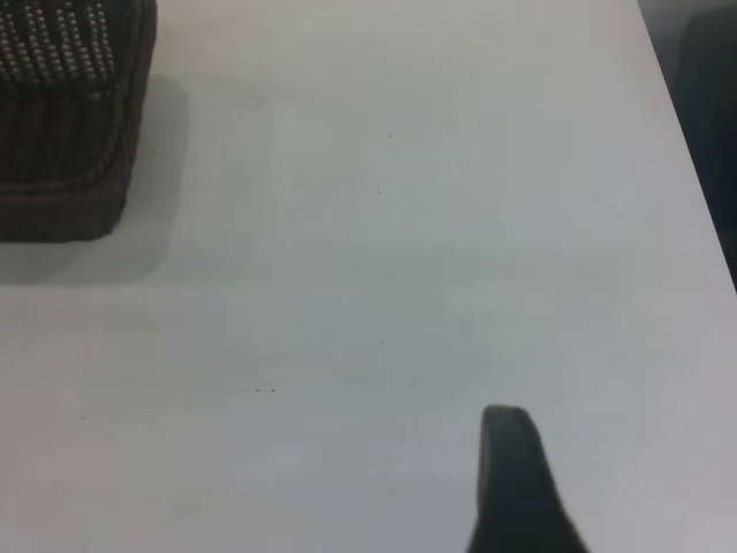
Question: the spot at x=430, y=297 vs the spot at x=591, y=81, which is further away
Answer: The spot at x=591, y=81

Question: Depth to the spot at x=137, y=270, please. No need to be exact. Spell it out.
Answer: Four hundred ninety-eight millimetres

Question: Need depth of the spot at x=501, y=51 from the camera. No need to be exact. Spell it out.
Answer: Six hundred twenty-five millimetres

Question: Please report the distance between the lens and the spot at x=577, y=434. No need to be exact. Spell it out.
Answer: Four hundred forty-six millimetres

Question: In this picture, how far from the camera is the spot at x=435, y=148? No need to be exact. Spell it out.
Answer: Five hundred sixty-six millimetres

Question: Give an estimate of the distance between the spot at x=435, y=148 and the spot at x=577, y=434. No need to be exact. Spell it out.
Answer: Two hundred forty-nine millimetres

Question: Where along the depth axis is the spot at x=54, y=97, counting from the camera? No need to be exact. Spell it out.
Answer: Five hundred forty-nine millimetres

